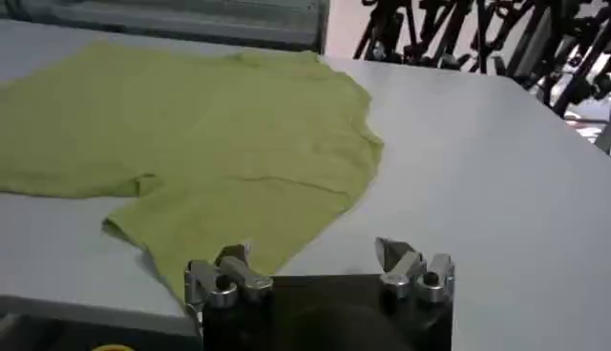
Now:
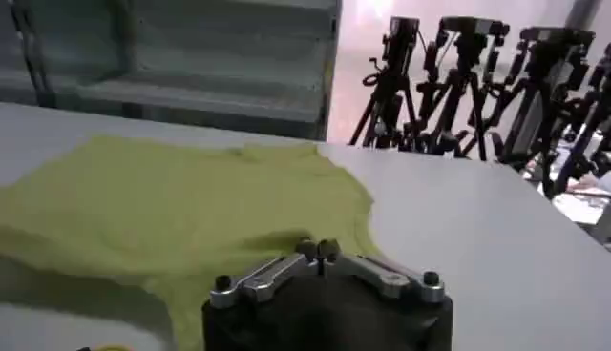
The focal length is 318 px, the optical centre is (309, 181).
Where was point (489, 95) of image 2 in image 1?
[495, 15]
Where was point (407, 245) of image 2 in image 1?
[407, 138]
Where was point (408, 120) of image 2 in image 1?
[408, 43]
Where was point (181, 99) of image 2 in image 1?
[169, 20]
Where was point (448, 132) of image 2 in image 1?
[449, 55]
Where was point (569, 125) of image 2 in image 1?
[576, 47]
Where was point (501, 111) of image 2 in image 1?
[506, 32]
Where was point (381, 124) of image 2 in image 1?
[380, 48]
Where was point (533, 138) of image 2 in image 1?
[537, 59]
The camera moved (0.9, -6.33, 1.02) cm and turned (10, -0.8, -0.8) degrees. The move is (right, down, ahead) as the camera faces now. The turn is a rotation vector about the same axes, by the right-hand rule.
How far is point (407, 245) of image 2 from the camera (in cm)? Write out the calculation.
Match in image 1: (407, 138)
Lens distortion: small
Without the rotation = (407, 138) rotated by (-10, 0.8, 0.8) degrees = (411, 195)
Disparity in y = 195 − 245 = -50 px
Pixels from centre = 195 − 181 = 14 px
Depth = (focal length × move down − pixels from centre × move ahead) ÷ disparity = (318 × (-6.33) − 14 × 1.02) ÷ (-50) = (-2012.94 − 14.28) ÷ (-50) = -2027.22 ÷ (-50) = 40.5 cm
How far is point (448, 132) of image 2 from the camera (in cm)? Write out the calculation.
Match in image 1: (449, 55)
Lens distortion: small
Without the rotation = (449, 55) rotated by (-10, 0.8, 0.8) degrees = (448, 117)
Disparity in y = 117 − 132 = -15 px
Pixels from centre = 117 − 181 = -64 px
Depth = (focal length × move down − pixels from centre × move ahead) ÷ disparity = (318 × (-6.33) − (-64) × 1.02) ÷ (-15) = (-2012.94 − (-65.28)) ÷ (-15) = -1947.66 ÷ (-15) = 129.8 cm
